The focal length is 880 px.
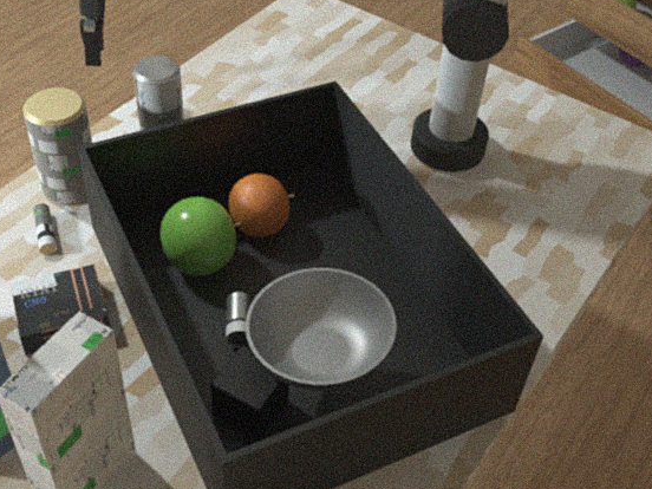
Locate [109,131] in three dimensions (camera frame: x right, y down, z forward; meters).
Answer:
(-0.273, -0.142, 1.108)

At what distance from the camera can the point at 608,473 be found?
60.07 inches

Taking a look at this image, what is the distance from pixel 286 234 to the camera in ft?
3.28

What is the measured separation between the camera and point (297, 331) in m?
0.84

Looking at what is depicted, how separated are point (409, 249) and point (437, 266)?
0.06 meters

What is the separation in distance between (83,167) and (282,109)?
23.1 cm

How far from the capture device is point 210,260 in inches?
35.58

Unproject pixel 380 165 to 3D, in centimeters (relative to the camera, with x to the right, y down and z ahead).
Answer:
(5.9, -8.5, 95.3)

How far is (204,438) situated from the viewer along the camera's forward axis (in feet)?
2.32

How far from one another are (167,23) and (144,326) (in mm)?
1720

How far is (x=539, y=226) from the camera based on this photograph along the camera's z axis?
40.80 inches

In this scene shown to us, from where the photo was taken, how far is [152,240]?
0.98 meters

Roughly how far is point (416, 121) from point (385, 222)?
0.18 meters

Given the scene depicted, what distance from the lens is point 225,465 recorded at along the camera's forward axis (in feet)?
2.20

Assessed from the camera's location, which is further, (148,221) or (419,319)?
(148,221)
